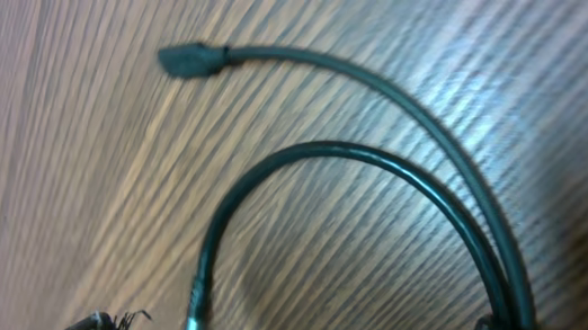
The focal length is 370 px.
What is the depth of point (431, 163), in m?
0.101
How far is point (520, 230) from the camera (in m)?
0.091
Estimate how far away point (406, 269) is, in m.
0.107
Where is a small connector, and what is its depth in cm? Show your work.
Position in the image: (189, 61)
Edge pixels: (193, 43), (193, 77)
Size in pixels = 77 − 43 = 34 px
True size ≈ 1.3 cm
Depth = focal length × true size ÷ size in pixels = 370 × 1.3 ÷ 34 = 14.1 cm
